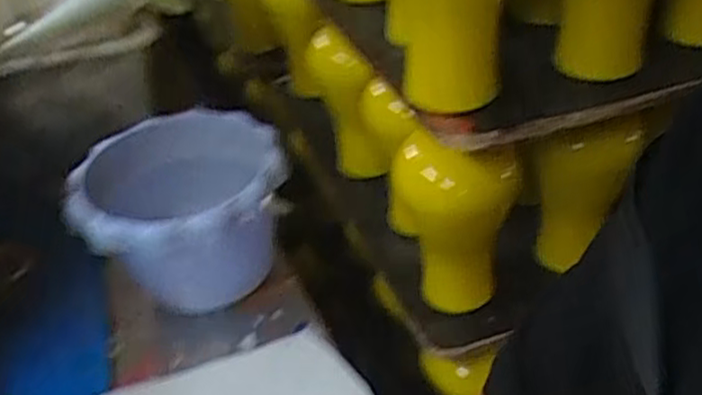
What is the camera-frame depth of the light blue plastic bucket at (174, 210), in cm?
57.3
